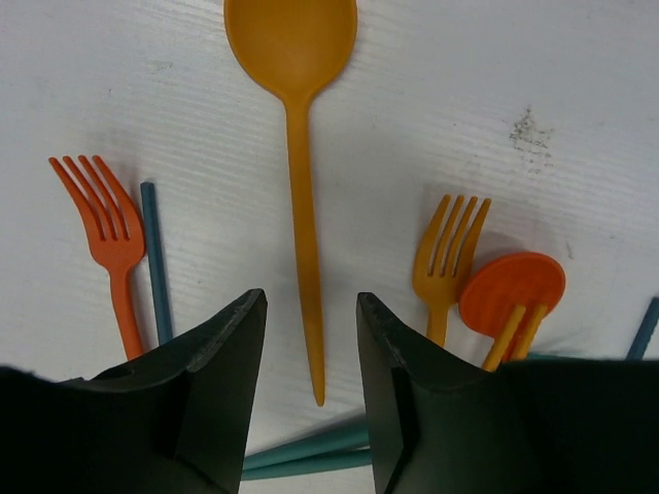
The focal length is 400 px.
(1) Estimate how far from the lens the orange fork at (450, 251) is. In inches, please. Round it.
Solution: It's 6 in away.
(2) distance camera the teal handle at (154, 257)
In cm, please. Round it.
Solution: Around 16 cm.
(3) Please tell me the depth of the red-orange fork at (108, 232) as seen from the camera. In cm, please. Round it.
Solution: It's about 15 cm away.
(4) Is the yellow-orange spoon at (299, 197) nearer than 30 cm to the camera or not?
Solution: yes
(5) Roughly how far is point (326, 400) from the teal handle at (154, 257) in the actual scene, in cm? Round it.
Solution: 10 cm or so.
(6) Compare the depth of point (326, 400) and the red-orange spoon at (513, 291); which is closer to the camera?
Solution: That's the red-orange spoon at (513, 291).
